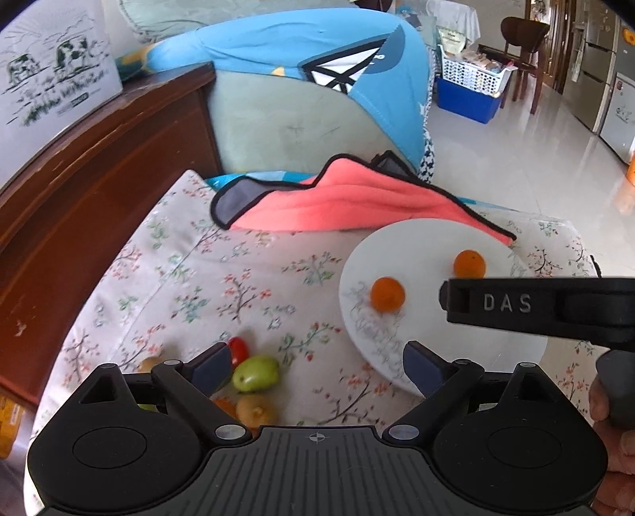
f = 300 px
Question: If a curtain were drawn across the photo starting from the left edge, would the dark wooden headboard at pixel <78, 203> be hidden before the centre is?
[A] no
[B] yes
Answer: [B]

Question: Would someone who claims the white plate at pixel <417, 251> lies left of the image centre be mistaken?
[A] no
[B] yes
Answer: [B]

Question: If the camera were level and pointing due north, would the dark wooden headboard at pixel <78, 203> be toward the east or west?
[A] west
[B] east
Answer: [A]

